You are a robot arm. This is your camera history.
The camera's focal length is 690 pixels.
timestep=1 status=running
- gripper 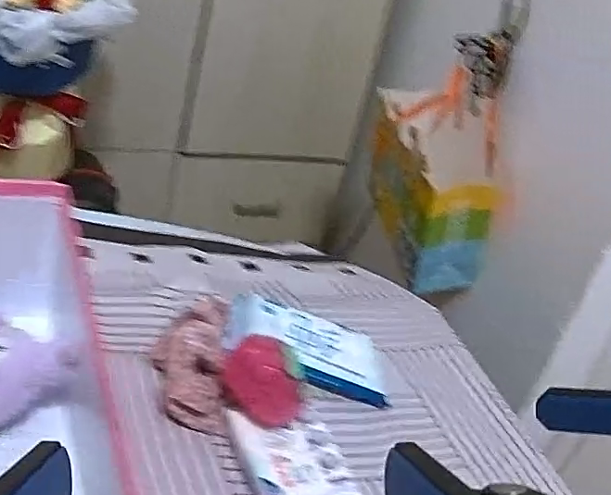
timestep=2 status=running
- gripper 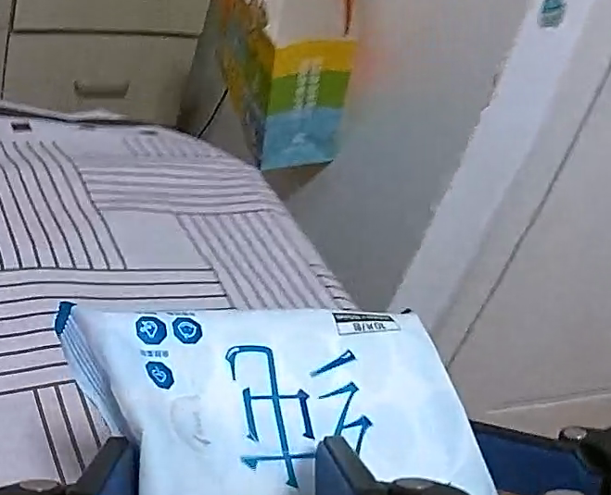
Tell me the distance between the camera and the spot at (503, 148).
28.6 inches.
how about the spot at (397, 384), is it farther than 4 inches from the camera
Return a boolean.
True
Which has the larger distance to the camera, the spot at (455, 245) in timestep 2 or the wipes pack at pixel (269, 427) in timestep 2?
The spot at (455, 245) in timestep 2.
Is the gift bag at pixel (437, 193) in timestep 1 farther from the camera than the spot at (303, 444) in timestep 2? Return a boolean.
True
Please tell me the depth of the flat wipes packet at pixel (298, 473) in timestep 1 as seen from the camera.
15.8 inches.
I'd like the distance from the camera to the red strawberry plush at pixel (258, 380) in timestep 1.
16.5 inches.
